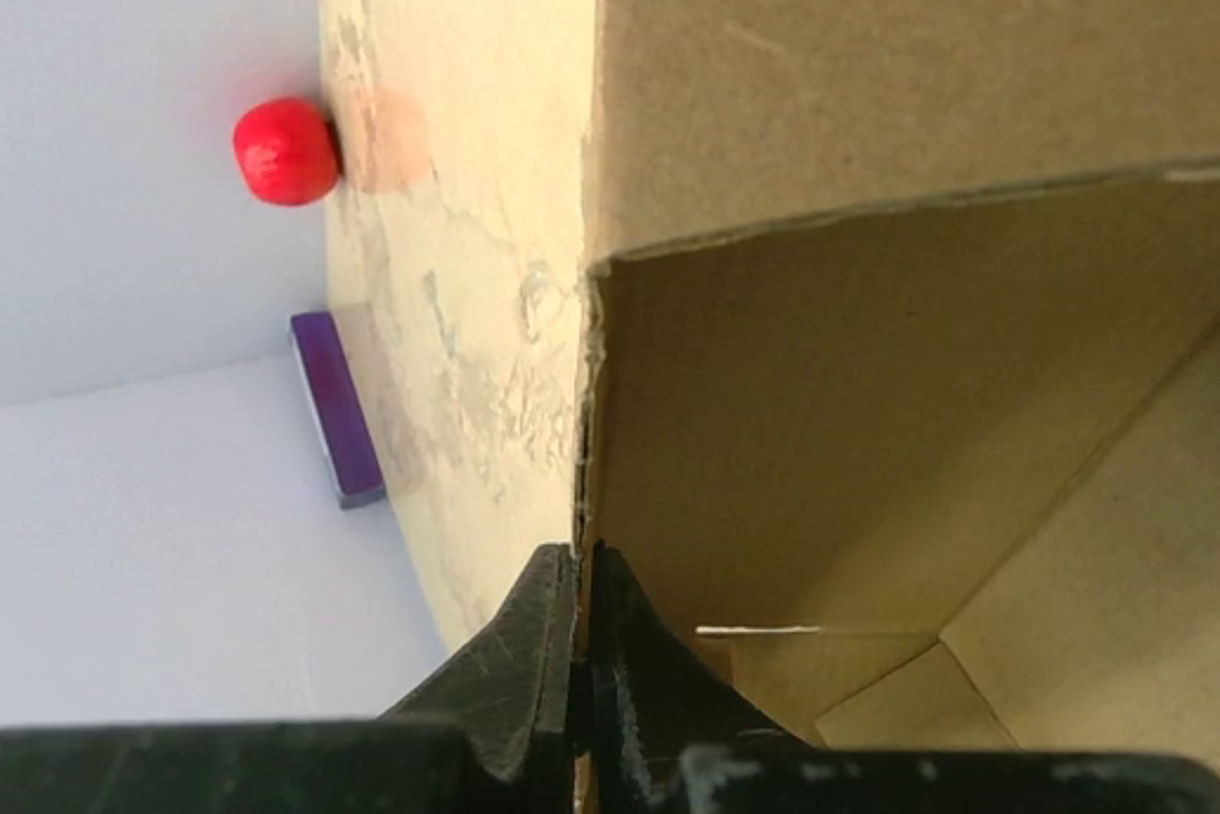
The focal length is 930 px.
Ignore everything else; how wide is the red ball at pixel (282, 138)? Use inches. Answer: Roughly 2.6 in
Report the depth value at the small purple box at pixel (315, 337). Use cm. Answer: Roughly 89.3 cm
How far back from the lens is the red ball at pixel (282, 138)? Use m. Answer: Roughly 0.655 m
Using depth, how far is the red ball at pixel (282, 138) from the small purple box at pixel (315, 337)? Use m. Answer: Roughly 0.266 m
